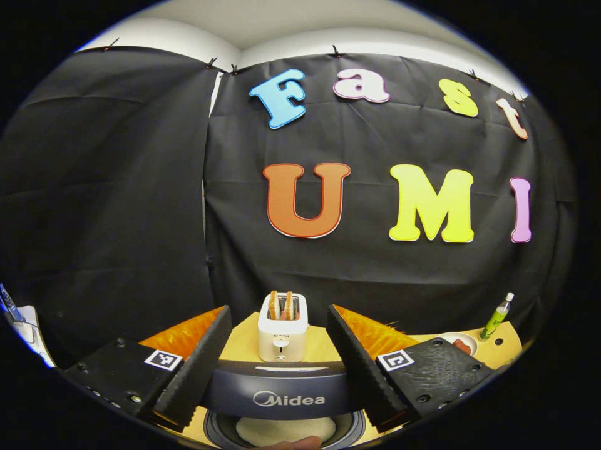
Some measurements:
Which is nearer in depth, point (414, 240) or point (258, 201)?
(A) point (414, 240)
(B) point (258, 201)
A
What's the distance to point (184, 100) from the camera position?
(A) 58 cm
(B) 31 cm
A
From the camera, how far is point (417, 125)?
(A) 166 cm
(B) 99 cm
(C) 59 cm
C
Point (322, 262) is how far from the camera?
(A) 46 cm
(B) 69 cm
B
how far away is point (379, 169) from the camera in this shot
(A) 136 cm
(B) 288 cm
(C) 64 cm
C
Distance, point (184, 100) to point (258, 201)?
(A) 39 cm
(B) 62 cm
B
